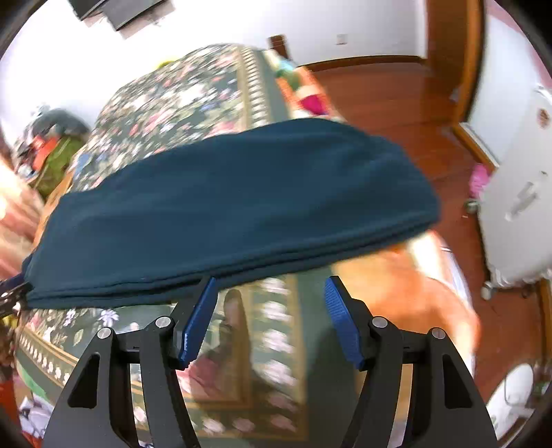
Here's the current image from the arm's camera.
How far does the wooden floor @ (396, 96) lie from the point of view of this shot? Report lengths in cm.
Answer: 101.0 cm
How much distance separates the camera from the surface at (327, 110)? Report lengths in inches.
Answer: 10.9 in
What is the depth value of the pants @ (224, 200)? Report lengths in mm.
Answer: 172 mm
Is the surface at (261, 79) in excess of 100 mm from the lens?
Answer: yes
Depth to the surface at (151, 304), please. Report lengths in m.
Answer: 0.138 m
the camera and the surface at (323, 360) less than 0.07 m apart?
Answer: no
